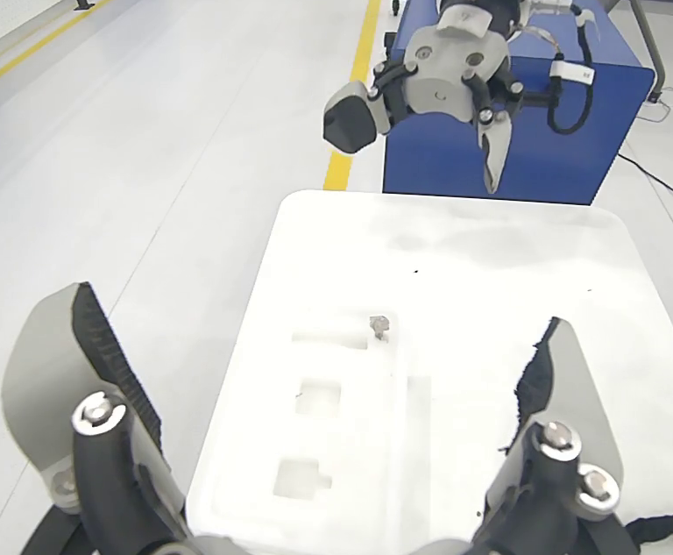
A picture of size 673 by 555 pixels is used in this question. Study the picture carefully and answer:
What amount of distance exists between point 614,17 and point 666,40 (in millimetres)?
451

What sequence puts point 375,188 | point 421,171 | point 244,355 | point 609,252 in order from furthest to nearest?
point 375,188
point 421,171
point 609,252
point 244,355

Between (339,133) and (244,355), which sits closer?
(339,133)

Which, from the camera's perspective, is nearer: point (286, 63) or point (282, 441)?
point (282, 441)

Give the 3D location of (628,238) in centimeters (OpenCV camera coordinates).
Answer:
(48.0, -6.4, 68.4)

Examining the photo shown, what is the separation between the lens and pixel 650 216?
1.648m

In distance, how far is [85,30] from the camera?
3.221 meters

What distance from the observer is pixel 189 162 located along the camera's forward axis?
6.358 ft

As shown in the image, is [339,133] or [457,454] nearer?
[339,133]

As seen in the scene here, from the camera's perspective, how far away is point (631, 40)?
279.3 cm

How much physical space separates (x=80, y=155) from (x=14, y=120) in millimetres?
693

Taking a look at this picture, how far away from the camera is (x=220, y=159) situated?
6.396 ft

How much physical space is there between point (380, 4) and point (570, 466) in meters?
3.805

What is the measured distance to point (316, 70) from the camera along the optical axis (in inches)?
99.37

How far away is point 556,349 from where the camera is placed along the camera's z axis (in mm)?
107

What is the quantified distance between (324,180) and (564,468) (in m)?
1.805

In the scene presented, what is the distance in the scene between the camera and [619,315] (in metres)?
0.583

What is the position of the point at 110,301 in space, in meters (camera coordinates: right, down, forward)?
(-0.771, 0.080, 1.408)

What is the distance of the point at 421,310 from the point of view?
0.595 m

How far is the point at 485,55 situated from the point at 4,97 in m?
3.214

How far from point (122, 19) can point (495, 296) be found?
154.47 inches

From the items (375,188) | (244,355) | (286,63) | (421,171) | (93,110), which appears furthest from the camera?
(286,63)

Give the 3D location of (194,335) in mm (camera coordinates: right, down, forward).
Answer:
(-450, 183, 1311)
